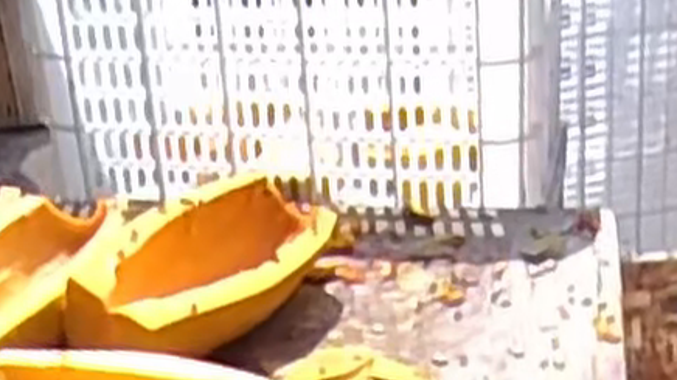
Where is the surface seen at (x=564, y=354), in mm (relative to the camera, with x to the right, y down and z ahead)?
(149, 108, 792)

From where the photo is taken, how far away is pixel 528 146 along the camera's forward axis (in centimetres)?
111.2

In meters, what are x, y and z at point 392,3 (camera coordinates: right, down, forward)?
(0.049, -0.170, 1.080)

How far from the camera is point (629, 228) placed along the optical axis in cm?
156.0

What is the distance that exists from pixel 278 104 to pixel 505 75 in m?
0.22

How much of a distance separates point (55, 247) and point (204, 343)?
0.656 feet

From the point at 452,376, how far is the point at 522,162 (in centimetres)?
38.4

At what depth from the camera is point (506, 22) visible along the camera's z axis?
3.478ft

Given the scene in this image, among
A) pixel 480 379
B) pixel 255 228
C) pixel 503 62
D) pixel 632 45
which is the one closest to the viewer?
pixel 480 379

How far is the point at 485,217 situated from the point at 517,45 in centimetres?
17.6

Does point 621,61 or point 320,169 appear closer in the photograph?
point 320,169

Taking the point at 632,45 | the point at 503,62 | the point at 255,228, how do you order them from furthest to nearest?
1. the point at 632,45
2. the point at 503,62
3. the point at 255,228

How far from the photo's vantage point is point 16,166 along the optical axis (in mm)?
2315

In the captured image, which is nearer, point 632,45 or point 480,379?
point 480,379

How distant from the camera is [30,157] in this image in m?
2.27

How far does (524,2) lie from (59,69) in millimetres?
470

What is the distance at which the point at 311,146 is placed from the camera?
117.0cm

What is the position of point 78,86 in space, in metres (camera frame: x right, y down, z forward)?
(-0.263, -0.105, 1.195)

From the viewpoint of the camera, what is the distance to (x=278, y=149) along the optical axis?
1171 mm

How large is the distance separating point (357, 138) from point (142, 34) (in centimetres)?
23.3

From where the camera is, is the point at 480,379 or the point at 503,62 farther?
the point at 503,62

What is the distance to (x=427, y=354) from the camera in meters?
0.81

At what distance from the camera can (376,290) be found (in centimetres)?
89.6
